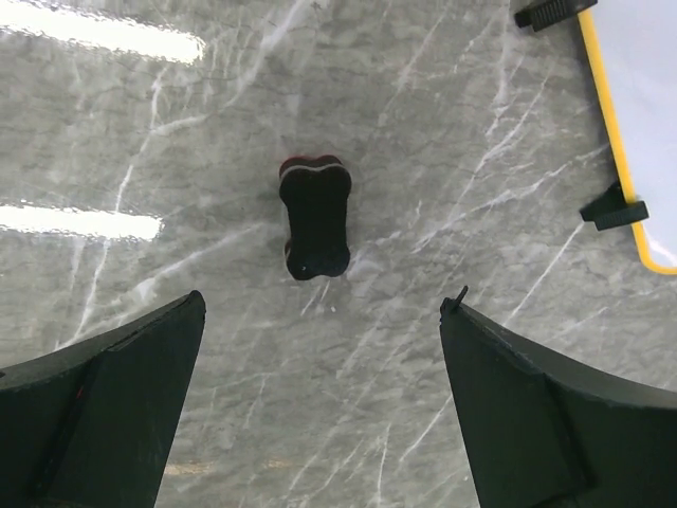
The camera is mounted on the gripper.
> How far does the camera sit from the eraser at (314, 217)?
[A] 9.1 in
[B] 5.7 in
A
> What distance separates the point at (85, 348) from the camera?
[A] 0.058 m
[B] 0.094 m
B
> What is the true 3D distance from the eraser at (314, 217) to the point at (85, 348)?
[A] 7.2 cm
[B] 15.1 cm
B
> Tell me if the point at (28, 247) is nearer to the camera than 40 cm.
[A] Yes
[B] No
A
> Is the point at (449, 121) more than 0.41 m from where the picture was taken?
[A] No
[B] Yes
A
